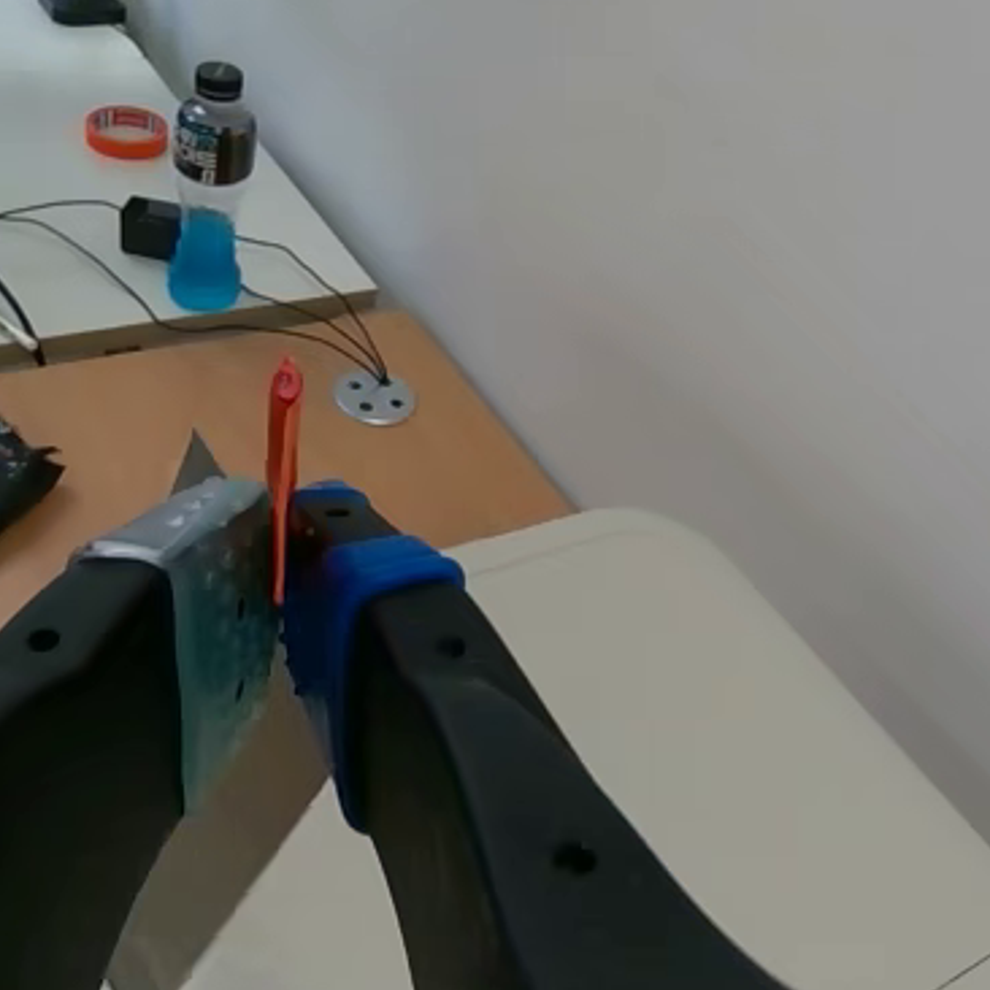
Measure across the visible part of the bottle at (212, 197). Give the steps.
Actual span ≈ 22.5 cm
Endpoints: (208, 310), (218, 64)
Span in the image = √((218 - 208)² + (310 - 64)²) = 246 px
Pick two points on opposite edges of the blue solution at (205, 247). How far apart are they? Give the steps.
Actual span ≈ 9.2 cm
Endpoints: (205, 209), (205, 309)
Span in the image = 309 - 209 = 100 px
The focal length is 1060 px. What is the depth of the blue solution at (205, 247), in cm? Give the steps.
Depth = focal length · actual span / span in the image = 1060 · 9.2 / 100 = 97.5 cm
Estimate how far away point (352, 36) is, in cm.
103.0
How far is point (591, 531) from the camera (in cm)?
56.9
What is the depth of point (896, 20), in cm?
55.7
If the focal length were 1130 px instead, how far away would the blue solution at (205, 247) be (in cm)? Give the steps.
Depth = focal length · actual span / span in the image = 1130 · 9.2 / 100 = 104.0 cm
